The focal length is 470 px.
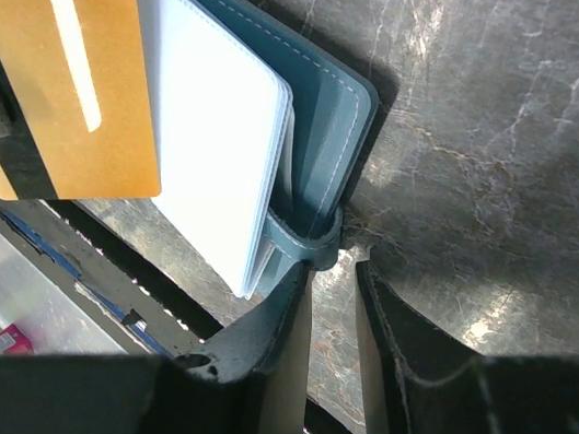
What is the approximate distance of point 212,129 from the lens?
13.2 cm

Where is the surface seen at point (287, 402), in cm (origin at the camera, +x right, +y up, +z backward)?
(0.0, -3.1, -8.0)

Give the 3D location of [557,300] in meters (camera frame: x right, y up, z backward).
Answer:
(0.065, -0.020, -0.109)

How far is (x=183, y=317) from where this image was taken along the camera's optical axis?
281 mm

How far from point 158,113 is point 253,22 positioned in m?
0.049

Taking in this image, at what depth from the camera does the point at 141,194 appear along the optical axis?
0.177 meters

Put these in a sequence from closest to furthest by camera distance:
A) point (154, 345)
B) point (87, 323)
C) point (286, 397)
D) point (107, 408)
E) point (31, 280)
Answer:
point (107, 408), point (286, 397), point (154, 345), point (87, 323), point (31, 280)

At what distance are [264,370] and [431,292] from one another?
0.082 meters

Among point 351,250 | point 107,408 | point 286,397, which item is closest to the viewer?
point 107,408

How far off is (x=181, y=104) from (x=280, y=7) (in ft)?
0.132

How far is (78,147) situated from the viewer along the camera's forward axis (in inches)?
6.17

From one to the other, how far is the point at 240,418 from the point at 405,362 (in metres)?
0.030

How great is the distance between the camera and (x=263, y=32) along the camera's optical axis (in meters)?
0.116

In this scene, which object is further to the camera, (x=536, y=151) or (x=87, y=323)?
(x=87, y=323)

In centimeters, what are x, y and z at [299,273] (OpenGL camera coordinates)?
(0.3, -1.5, -12.8)

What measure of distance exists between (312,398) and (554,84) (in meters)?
0.185

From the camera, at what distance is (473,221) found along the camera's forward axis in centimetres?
11.4

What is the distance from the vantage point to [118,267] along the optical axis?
0.991 feet

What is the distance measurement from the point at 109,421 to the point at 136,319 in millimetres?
321

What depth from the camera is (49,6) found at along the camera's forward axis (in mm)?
122

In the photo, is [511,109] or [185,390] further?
[511,109]

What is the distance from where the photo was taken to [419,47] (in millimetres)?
100

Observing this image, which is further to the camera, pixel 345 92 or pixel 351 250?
pixel 351 250
